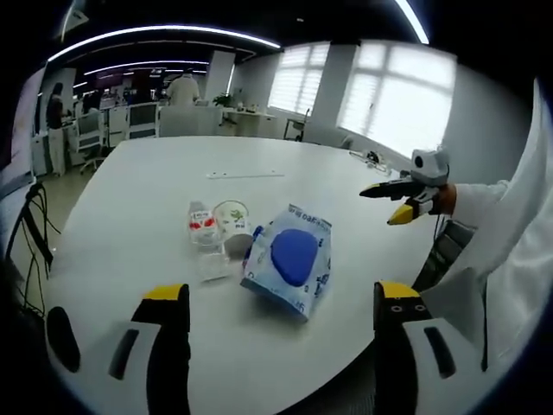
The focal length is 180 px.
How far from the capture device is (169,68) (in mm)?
3608

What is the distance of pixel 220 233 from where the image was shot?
0.955 feet

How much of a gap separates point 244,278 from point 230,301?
0.242 feet

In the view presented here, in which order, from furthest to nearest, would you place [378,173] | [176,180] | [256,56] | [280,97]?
1. [256,56]
2. [280,97]
3. [378,173]
4. [176,180]

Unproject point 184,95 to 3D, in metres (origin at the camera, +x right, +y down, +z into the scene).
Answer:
(-1.379, -1.566, 1.975)

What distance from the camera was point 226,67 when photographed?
437.9cm

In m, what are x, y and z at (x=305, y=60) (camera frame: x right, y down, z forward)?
(0.535, -3.243, 3.083)

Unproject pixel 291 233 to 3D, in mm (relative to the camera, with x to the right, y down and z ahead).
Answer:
(18, 47, 314)

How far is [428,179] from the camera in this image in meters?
0.259

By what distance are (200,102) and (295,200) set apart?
417.2 centimetres

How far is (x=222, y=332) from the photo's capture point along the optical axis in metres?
0.190

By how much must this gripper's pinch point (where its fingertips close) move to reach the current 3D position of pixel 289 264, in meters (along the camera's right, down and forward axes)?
(0.015, 0.038, 0.138)

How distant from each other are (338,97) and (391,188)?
3.040m

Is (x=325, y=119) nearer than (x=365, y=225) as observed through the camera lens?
No

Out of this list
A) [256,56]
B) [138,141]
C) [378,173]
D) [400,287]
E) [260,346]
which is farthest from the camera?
[256,56]

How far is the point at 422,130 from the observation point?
1.693 meters

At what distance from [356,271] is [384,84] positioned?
285.9 cm

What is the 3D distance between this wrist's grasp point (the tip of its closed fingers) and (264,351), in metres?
0.151

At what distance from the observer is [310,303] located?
0.229 metres

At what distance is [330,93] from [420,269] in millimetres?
3255

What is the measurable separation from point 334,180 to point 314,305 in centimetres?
64.0

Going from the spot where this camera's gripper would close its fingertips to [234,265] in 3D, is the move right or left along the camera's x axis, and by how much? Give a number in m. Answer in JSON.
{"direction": "left", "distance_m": 0.078}

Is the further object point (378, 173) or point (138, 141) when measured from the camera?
point (378, 173)

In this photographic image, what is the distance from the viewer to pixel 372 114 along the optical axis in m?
2.245

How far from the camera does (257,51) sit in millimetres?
4043

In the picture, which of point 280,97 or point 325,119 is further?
point 280,97

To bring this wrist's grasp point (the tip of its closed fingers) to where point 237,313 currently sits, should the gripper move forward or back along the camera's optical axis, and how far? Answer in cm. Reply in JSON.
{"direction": "forward", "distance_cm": 9.7}
